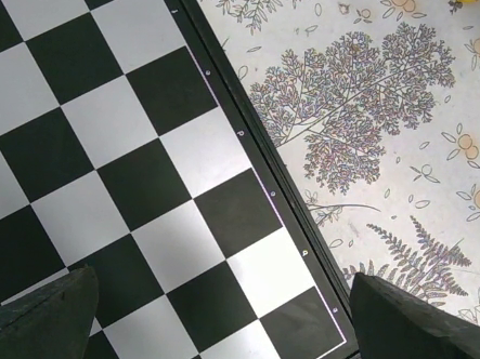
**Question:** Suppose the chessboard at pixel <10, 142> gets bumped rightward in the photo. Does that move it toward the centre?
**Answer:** Yes.

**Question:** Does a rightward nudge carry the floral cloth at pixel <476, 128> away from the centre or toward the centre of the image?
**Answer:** Away from the centre.

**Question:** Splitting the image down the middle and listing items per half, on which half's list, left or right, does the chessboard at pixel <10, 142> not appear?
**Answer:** Right.

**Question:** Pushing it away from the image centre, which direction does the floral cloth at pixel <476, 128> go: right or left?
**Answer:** Right.

